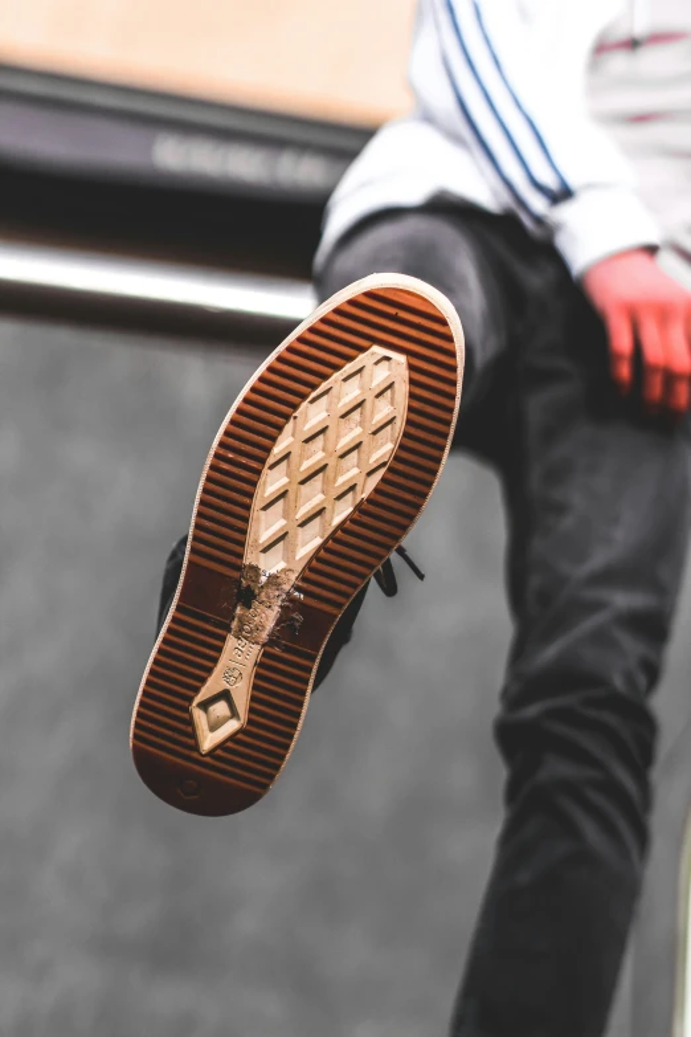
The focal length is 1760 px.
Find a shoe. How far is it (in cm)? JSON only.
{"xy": [294, 533], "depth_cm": 86.8}
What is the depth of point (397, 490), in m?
0.866
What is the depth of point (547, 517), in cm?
105.9
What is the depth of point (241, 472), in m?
0.865
